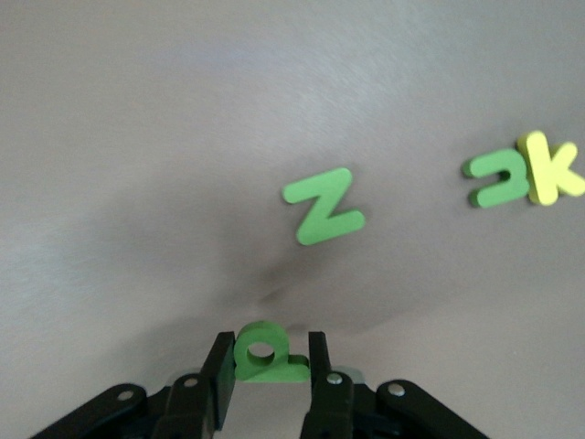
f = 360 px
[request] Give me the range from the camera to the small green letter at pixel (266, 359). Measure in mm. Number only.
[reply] 153
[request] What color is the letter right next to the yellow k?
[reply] Green
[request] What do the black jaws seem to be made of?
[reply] Black plastic or metal
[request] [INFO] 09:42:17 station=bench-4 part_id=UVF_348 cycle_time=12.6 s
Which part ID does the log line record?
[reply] The log line records part ID UVF_348.
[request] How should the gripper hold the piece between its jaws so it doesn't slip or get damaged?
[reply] Keep a gentle but steady squeeze on its sides, since it is small and has a rounded end.
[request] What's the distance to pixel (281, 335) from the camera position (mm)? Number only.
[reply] 150
